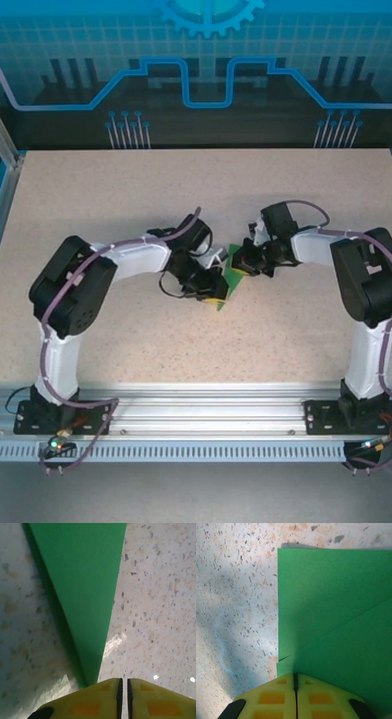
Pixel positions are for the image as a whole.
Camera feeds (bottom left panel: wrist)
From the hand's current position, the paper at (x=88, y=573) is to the left.
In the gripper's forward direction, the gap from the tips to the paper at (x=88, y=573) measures one centimetre.
